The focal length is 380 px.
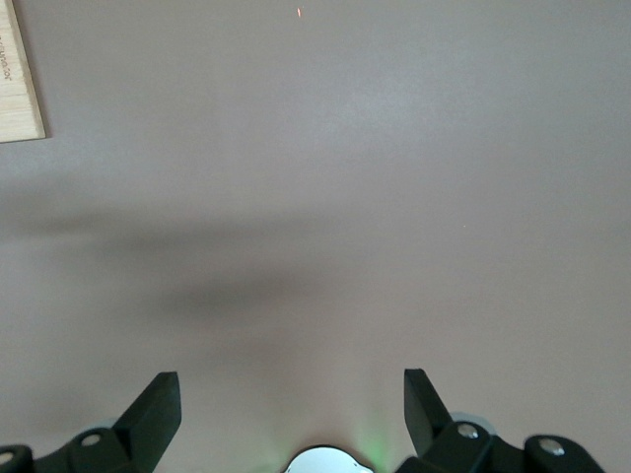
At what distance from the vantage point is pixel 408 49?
557 mm

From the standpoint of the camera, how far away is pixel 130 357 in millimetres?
673

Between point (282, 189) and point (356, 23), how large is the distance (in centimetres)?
26.7

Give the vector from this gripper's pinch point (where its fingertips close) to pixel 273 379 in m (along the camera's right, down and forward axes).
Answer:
(-0.069, 0.194, 0.516)

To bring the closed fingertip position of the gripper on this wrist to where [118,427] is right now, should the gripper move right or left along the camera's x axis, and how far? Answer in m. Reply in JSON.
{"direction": "left", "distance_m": 0.049}

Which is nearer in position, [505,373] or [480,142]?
[480,142]

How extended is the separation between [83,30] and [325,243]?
0.483 metres

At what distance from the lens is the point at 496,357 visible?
663mm

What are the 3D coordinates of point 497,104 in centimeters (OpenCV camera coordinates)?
(27.1, -20.1, 57.2)

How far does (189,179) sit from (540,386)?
0.704 meters

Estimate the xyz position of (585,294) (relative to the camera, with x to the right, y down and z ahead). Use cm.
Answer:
(44.9, 9.4, 63.6)

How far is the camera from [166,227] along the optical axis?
621 mm

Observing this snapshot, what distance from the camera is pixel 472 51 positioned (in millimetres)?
556

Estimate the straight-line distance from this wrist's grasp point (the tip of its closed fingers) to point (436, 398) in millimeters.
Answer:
64

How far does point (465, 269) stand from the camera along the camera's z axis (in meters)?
0.630

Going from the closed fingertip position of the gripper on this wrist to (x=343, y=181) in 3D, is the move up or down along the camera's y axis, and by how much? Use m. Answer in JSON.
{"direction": "up", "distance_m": 0.148}

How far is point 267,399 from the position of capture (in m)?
0.689

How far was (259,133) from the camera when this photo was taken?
0.587 metres

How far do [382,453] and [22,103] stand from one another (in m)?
0.844

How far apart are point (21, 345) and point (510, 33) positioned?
949 millimetres

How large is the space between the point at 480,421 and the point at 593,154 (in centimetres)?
49.5

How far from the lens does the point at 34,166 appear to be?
60.1 cm

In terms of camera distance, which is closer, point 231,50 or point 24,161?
point 231,50

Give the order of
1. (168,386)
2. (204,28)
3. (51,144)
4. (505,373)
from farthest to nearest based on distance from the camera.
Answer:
1. (505,373)
2. (51,144)
3. (204,28)
4. (168,386)

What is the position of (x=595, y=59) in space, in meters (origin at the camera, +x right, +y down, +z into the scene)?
(0.407, -0.263, 0.556)

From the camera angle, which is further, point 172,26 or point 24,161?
point 24,161

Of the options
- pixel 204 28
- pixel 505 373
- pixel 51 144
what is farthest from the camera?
pixel 505 373
